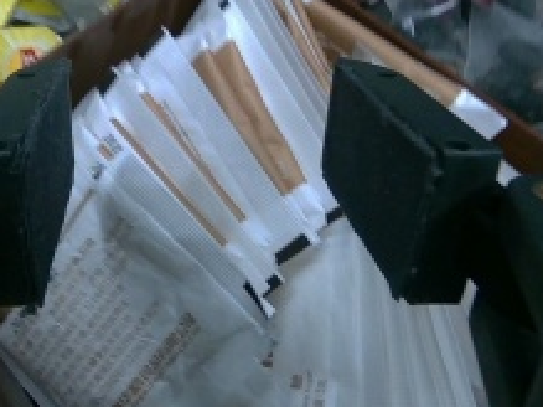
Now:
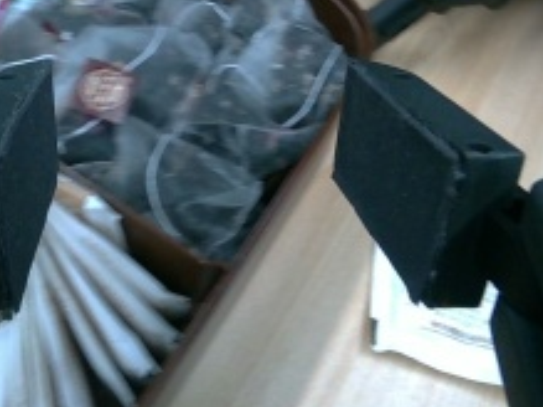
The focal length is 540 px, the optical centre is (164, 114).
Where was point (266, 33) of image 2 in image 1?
out of view
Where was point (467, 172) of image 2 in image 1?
on the gripper
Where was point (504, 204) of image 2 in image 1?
on the gripper
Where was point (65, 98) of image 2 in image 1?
out of view
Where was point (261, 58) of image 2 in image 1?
out of view
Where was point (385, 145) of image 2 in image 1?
on the gripper
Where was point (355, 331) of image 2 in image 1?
out of view
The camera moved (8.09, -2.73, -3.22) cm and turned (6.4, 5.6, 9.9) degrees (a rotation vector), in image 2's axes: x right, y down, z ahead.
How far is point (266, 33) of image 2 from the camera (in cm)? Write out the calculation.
Same point in image 1: out of view, so can't triangulate
Estimated depth ≈ 21.0 cm
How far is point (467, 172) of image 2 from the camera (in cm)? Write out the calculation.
Same point in image 1: it moves with the camera, so can't triangulate
Estimated depth ≈ 7.4 cm
